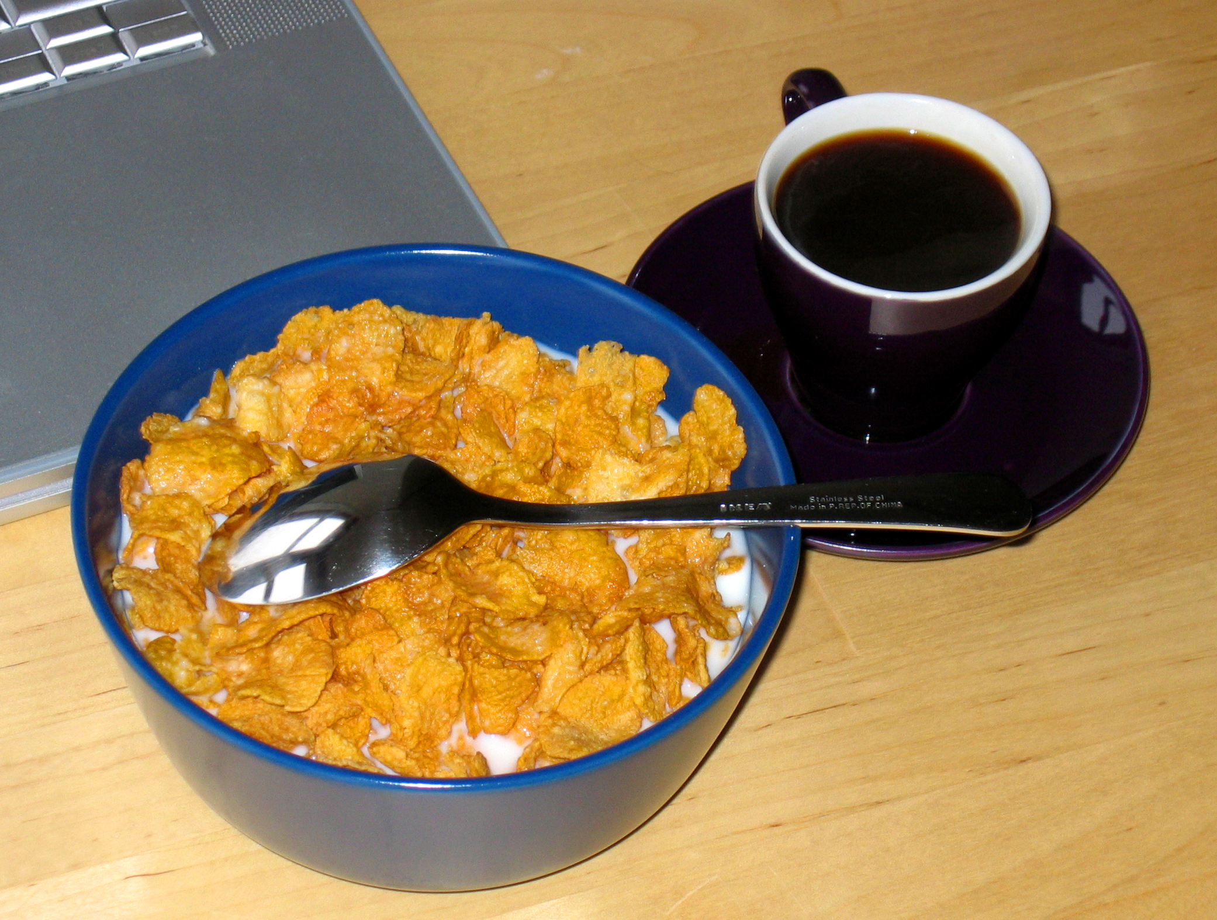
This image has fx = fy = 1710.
**Question:** Between the cereal and the keyboard key seen at (162, 37), what's closest to the camera?
**Answer:** The cereal, I think.

**Question:** teleop here, will the purple coffee cup fit between the pads at 7 inches open?
**Answer:** Yes

**Question:** is the blue bowl seen at (408, 806) over 7 inches wide
**Answer:** No

**Question:** Ignoring perspective, which is bigger, the keyboard key seen at (162, 37) or the stainless steel spoon?
**Answer:** I think the stainless steel spoon.

**Question:** Any idea how far the keyboard key seen at (162, 37) is from the cereal seen at (473, 588) in inches?
**Answer:** The distance is about 7.5 inches.

**Question:** How long would the purple saucer be if I held it up to a ruler in inches?
**Answer:** 4.8 inches or so.

